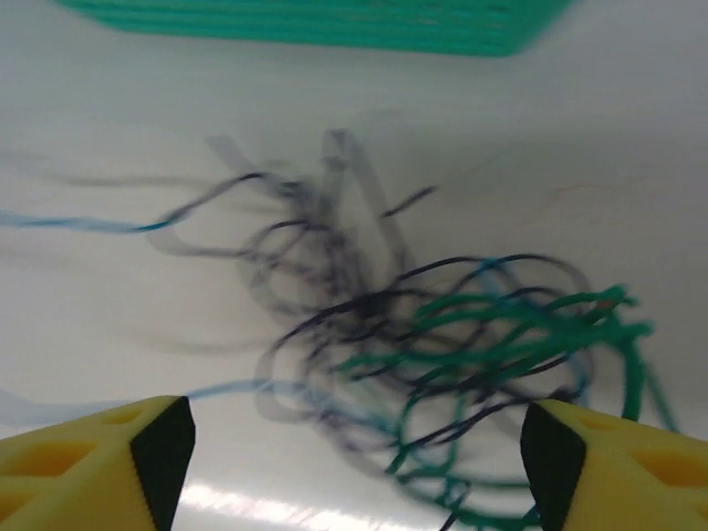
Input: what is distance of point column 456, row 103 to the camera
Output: 0.174 meters.
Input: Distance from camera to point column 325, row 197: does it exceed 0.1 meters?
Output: Yep.
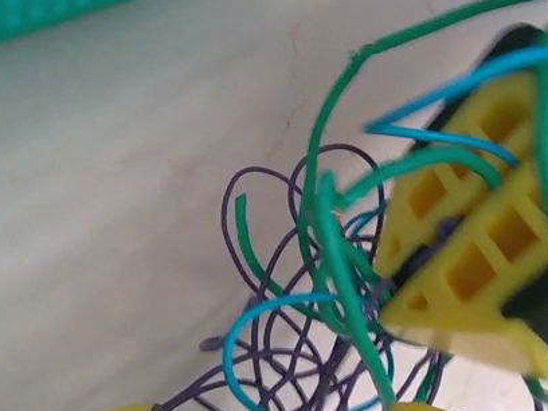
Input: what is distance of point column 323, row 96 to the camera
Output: 0.273 meters.
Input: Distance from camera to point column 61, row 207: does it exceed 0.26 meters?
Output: Nope.
